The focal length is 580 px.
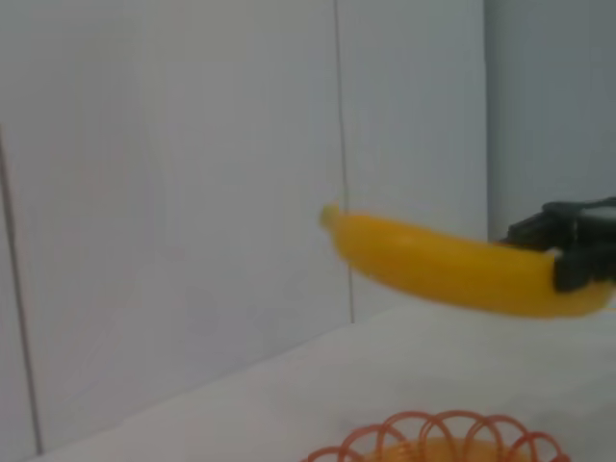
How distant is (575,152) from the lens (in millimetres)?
874

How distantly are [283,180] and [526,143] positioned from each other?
0.47 metres

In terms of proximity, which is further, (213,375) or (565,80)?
(565,80)

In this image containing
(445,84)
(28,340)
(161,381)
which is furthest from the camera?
(445,84)

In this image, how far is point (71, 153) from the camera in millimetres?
474

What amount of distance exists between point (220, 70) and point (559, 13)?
55.4 centimetres

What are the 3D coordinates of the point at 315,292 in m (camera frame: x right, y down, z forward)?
(0.016, 0.069, 0.692)

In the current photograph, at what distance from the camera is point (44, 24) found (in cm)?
45.2

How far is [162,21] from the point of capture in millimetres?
522

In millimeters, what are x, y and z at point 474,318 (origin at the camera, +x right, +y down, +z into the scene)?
(220, 107, 749)

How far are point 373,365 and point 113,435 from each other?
26.3 centimetres

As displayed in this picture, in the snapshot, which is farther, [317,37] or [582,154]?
[582,154]

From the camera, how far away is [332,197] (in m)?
0.70

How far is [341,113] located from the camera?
69.8 cm

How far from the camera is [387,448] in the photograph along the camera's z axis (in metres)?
0.37

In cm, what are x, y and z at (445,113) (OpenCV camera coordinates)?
(20.9, -17.6, 85.7)

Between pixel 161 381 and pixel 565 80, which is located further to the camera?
pixel 565 80

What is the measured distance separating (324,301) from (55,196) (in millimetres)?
345

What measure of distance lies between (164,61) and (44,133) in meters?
0.13

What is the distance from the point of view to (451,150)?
87.9cm

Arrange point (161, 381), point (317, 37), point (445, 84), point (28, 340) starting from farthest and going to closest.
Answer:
point (445, 84) → point (317, 37) → point (161, 381) → point (28, 340)

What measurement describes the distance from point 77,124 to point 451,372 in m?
0.41

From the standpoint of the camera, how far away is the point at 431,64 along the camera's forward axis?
0.82 metres
